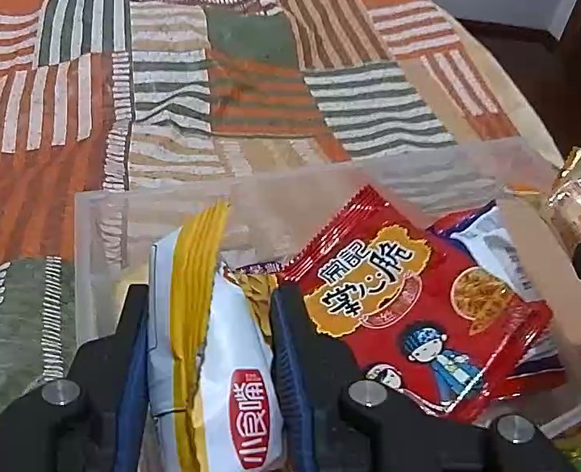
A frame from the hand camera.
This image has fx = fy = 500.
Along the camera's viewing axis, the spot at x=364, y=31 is 58.9 centimeters out.
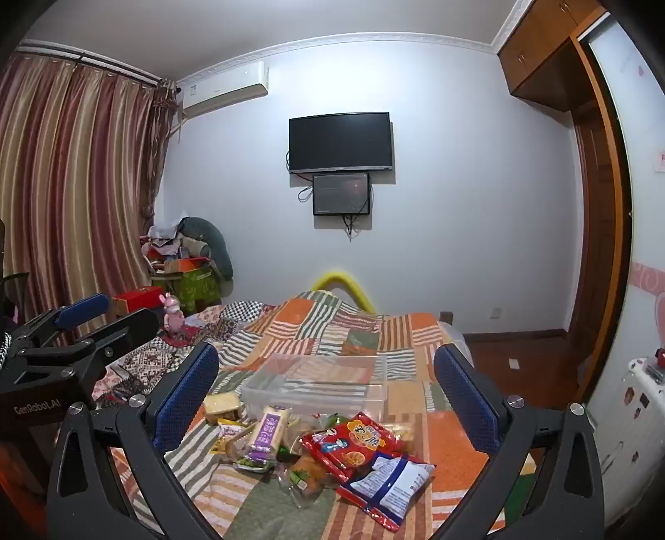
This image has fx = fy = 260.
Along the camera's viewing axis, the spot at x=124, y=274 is 154.6 centimeters out.
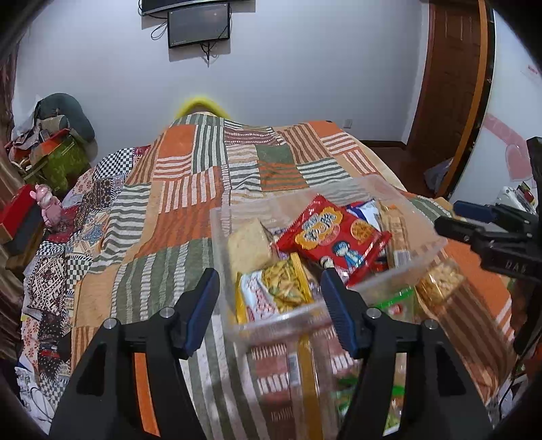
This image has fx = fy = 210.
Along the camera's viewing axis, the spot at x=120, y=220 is 40.3 centimeters out.
